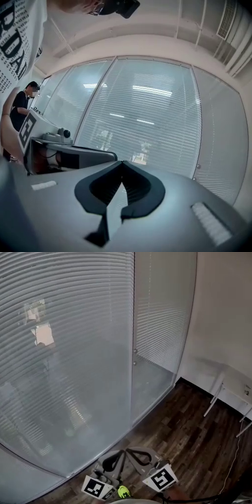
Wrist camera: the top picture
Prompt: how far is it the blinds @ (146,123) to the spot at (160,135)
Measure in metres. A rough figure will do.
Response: 0.14 metres.

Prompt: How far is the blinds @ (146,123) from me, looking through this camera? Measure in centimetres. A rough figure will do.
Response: 53 centimetres.

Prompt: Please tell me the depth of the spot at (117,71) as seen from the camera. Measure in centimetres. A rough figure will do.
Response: 69 centimetres.

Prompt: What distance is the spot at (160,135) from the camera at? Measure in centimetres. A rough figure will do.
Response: 50 centimetres.

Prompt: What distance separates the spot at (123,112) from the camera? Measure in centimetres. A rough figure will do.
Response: 57 centimetres.

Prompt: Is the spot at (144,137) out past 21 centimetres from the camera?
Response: Yes.

